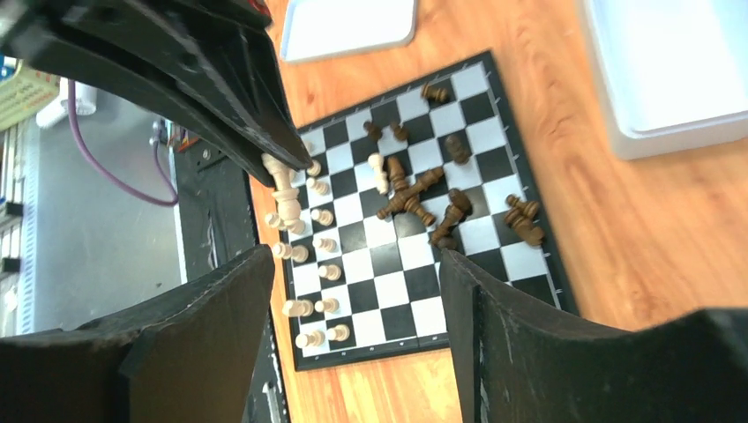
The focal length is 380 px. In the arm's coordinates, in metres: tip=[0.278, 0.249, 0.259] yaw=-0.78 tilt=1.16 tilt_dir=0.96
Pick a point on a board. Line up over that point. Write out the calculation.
Board: at (423, 291)
Spot straight below the gripper: (456, 286)
Gap right in the picture ≈ -0.029 m
Gap up in the picture ≈ -0.005 m
Picture right, in the arm's axes = (cos(yaw), sin(yaw)) = (cos(-0.78), sin(-0.78)) = (0.711, -0.703)
Picture up, in the arm's axes = (-sin(yaw), cos(yaw)) = (0.703, 0.711)
Move = gap right · picture right + gap up · picture up = -0.029 · (0.711, -0.703) + (-0.005) · (0.703, 0.711) = (-0.024, 0.017) m
New position = tip + move = (0.278, 0.249) + (-0.024, 0.017) = (0.254, 0.266) m
Distance to move = √((-0.024)² + 0.017²) = 0.029 m
Lined up before the move (within 0.02 m)? 0.029 ≥ 0.02, so no
